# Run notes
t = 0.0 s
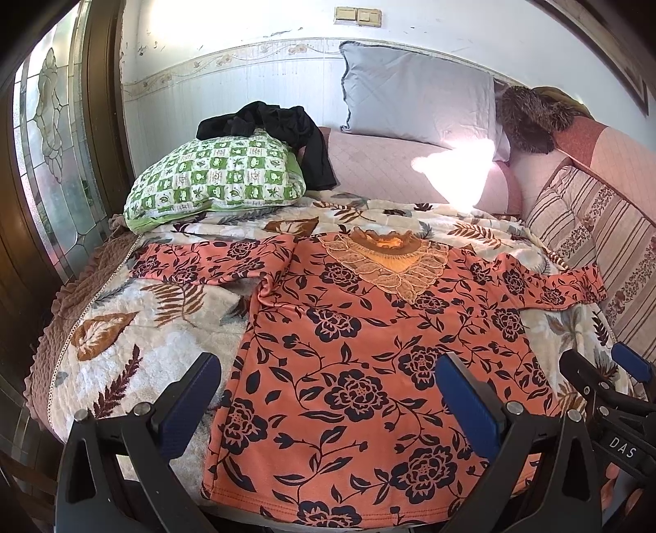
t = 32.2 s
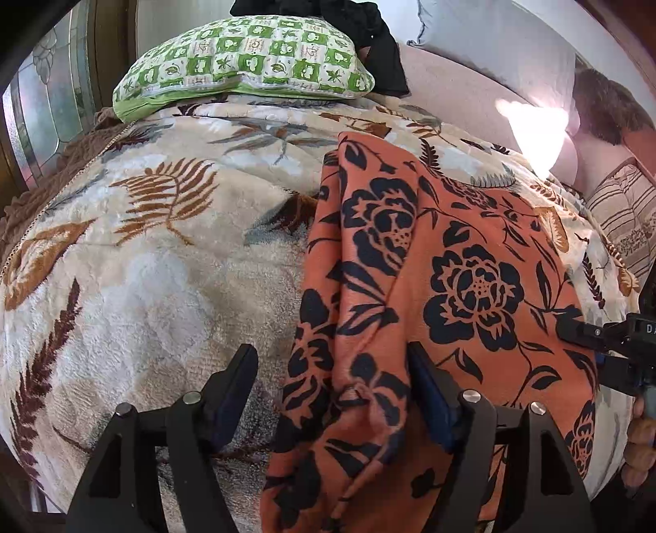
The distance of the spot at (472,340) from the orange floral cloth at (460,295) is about 2.6 centimetres.
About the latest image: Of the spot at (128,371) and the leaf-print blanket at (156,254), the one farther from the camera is the leaf-print blanket at (156,254).
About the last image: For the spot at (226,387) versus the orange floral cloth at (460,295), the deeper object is the orange floral cloth at (460,295).
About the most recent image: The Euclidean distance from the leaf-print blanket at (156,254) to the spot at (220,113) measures 31.2 centimetres.
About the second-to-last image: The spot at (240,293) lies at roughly 42.6 centimetres from the camera.
